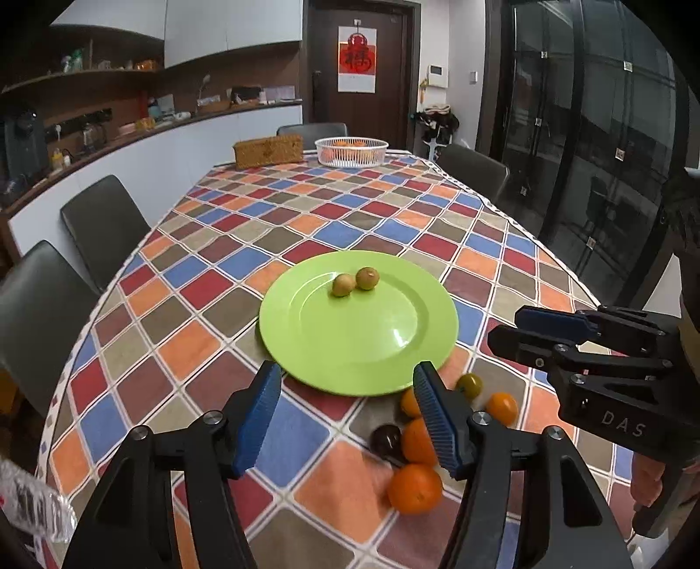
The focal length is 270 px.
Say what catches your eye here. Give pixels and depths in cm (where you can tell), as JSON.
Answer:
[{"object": "woven box", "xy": [268, 151], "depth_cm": 84.1}, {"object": "crinkled plastic bag", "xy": [31, 504]}, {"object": "white basket", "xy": [351, 151], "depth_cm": 82.2}, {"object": "green plate", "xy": [359, 346], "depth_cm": 27.6}]

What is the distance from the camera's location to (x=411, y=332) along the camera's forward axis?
29.0cm

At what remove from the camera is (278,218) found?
0.515 meters

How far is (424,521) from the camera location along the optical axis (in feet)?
0.484

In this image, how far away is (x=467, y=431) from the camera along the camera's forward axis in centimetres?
7.1

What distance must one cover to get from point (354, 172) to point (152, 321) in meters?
0.708

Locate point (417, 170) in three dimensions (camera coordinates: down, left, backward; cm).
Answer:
(-44.1, -24.4, -84.0)

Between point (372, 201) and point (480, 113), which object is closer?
point (372, 201)

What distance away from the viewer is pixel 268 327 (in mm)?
274

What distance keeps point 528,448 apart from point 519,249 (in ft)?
1.682

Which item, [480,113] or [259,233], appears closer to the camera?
[259,233]

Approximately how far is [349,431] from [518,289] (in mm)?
329

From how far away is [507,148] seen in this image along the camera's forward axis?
1463 mm

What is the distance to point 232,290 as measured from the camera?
34.7 cm

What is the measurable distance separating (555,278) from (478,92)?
187.2 centimetres

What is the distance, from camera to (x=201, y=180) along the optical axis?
802 mm

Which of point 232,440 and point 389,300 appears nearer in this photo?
point 232,440

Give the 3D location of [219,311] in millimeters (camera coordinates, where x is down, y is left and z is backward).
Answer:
(18, 163, -316)
